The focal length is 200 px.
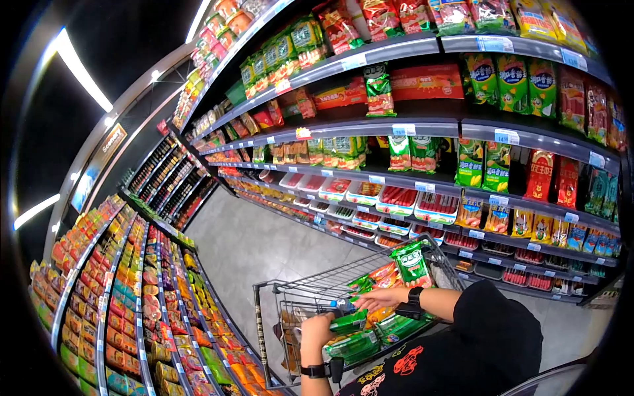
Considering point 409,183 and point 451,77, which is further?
point 409,183

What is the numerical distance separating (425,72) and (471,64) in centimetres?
17.7

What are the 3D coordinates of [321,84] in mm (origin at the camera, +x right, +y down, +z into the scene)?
(-14, -556, 889)

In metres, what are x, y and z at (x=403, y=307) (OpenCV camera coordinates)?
(0.203, 0.282, 0.439)

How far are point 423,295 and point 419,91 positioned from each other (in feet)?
2.168

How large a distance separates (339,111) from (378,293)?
2.658 feet

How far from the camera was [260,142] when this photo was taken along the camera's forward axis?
1293 mm

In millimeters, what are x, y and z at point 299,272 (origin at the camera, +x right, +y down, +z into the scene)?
(-235, 714, 1843)

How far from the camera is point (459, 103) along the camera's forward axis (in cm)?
53.2

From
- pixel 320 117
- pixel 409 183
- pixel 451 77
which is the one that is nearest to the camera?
pixel 451 77

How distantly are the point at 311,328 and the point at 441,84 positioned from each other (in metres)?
0.818

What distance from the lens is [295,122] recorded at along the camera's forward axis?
1119 mm

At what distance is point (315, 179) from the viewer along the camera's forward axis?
1.589 m

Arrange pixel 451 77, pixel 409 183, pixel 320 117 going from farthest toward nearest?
pixel 320 117
pixel 409 183
pixel 451 77

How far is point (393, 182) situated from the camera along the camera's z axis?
2.741 ft

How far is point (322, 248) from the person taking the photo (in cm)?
199.1

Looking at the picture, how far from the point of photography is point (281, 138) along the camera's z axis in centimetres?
109.9

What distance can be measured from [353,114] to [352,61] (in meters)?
0.433

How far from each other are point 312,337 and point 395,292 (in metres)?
0.255

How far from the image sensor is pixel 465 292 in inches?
11.11

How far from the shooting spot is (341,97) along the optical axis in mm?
864
